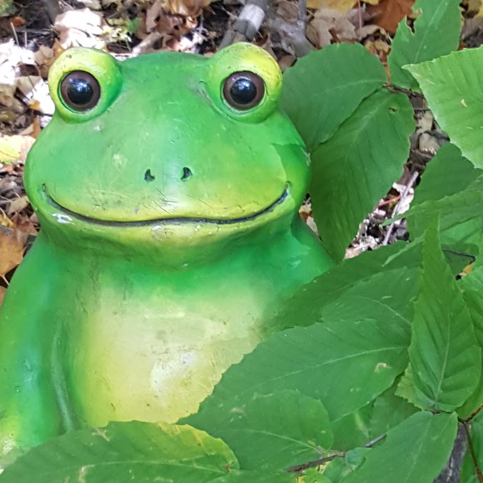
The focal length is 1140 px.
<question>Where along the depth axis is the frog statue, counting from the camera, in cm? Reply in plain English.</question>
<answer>Somewhere near 68.0 centimetres.</answer>
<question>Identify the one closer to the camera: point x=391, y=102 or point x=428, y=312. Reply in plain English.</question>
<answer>Point x=428, y=312 is in front.</answer>
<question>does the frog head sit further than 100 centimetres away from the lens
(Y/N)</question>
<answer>N</answer>
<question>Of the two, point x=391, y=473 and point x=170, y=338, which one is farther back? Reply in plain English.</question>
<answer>That's point x=170, y=338.</answer>
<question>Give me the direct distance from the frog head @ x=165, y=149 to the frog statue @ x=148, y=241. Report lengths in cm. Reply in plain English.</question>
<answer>The distance is about 5.6 centimetres.</answer>
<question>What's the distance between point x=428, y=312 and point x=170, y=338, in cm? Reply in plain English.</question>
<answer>About 24.4 centimetres apart.</answer>
